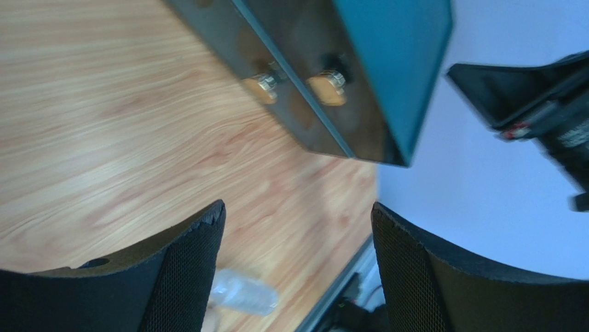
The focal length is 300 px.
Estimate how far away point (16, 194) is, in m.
0.203
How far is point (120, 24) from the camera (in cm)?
23.5
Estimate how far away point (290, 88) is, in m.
0.303
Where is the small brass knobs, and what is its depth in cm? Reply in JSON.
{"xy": [326, 81], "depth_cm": 24.8}
